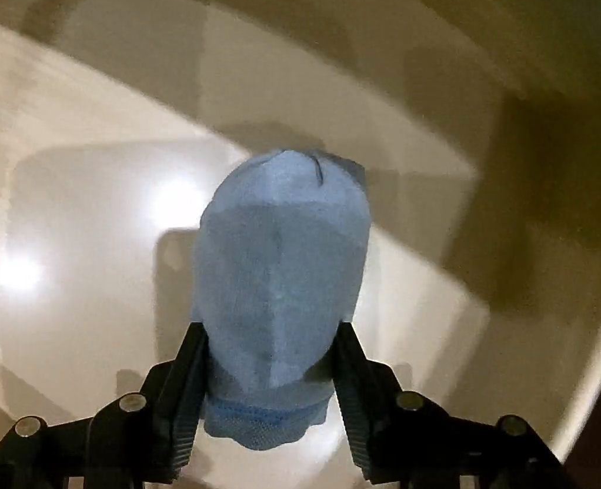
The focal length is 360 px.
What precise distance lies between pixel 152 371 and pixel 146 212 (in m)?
0.058

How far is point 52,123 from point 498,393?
8.87 inches

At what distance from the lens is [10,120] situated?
107 mm

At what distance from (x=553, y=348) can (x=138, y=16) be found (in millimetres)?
227

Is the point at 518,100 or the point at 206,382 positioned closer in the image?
the point at 206,382

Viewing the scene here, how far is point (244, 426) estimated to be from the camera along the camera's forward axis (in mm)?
95

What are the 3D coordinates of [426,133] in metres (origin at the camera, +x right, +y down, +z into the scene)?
(0.054, -0.047, 0.144)

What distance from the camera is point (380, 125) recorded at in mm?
139

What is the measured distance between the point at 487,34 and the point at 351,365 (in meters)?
0.169

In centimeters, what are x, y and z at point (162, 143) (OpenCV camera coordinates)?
(-5.0, -3.7, 12.1)

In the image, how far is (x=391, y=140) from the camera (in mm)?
140

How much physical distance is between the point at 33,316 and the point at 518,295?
0.697 feet

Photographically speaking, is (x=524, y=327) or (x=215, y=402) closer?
(x=215, y=402)

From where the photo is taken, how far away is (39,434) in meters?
0.058

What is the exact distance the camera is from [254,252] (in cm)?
8.8

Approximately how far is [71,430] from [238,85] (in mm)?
126

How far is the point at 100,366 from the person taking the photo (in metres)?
0.114

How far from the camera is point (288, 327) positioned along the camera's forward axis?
0.090 meters

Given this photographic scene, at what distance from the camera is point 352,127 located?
137 mm

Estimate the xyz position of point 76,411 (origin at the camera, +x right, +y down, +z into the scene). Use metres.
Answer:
(-0.086, 0.066, 0.111)
